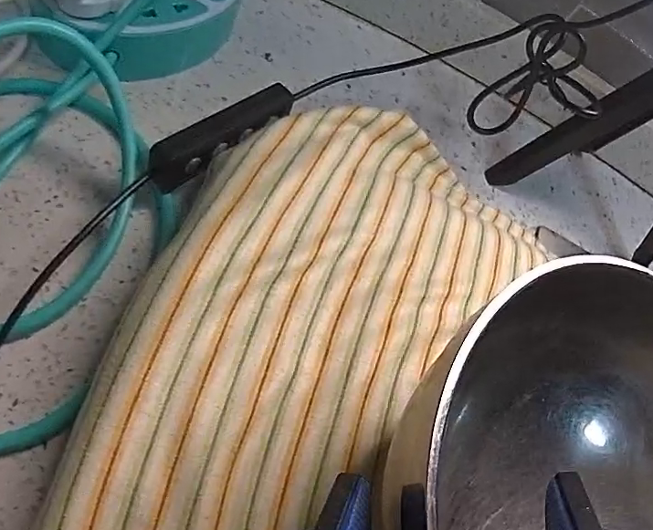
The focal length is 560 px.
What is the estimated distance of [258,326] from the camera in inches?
6.71

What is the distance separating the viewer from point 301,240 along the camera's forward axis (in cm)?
19.0

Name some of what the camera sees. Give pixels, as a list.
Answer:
- tilted steel bowl (608, 508)

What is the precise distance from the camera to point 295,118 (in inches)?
8.73

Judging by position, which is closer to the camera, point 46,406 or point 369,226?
point 46,406

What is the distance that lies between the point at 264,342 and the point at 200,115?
126 millimetres

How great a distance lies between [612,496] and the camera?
0.149 m

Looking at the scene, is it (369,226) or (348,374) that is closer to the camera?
(348,374)

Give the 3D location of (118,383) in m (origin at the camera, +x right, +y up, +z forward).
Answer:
(-0.059, -0.030, 0.147)

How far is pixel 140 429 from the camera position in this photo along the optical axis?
143mm

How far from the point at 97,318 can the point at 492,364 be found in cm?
13.5

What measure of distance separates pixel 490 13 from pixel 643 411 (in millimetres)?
245

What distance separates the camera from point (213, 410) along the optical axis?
6.03 inches

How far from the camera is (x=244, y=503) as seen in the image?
5.67 inches

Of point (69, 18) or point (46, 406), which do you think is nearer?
point (46, 406)

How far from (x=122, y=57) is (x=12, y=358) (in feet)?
0.444

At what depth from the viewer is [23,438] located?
0.515 feet

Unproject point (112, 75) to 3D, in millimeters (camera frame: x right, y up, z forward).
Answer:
(-81, 70, 188)
